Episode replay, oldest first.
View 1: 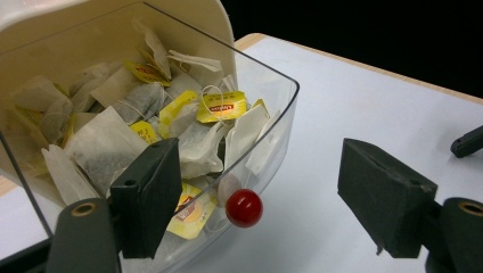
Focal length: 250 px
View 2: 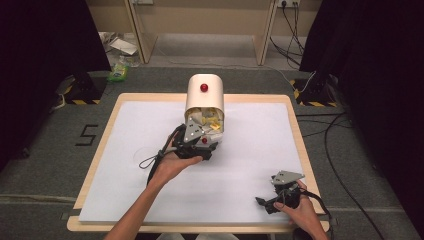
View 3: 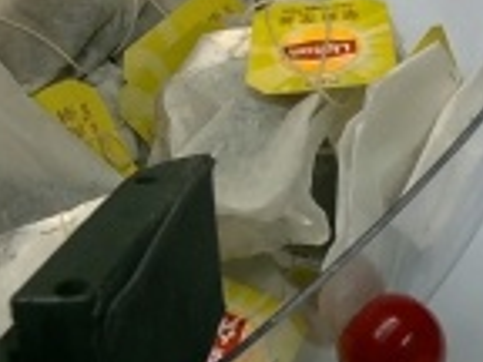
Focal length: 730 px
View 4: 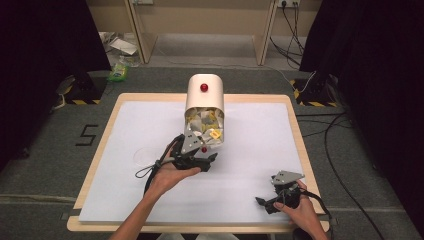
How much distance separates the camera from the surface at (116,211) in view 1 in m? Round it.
0.07 meters.
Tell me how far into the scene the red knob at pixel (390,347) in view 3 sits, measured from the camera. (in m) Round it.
0.11 meters.
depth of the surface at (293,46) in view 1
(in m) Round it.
0.47 meters.
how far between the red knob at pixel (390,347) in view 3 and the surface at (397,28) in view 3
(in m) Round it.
0.07 meters.
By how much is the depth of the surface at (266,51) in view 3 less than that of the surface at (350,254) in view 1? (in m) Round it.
0.06 meters.
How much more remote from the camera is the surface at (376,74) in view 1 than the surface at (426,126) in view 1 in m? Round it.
0.08 meters.
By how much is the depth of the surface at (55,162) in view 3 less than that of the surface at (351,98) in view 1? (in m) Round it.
0.19 meters.
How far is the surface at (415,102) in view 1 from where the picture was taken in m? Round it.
0.33 meters.
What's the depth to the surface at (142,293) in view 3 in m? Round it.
0.08 meters.
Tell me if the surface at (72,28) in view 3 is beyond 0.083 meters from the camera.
Yes.
